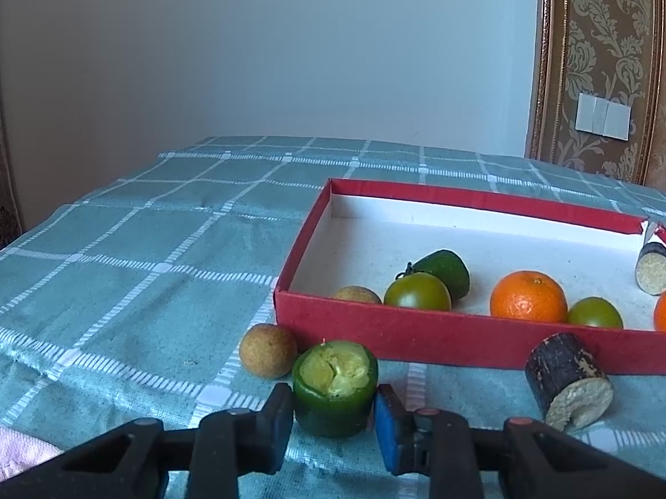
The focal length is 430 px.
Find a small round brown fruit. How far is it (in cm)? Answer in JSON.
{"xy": [268, 349], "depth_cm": 18.7}
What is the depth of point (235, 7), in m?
0.720
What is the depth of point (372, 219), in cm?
36.2
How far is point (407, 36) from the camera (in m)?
0.762
